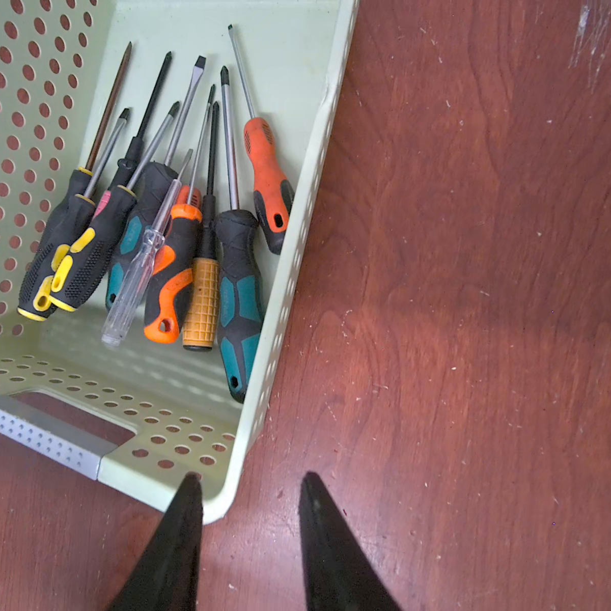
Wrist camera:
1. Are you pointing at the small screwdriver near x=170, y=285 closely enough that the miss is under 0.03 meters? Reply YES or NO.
NO
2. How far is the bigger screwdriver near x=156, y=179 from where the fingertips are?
about 0.199 meters
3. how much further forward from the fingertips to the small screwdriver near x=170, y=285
about 0.120 meters
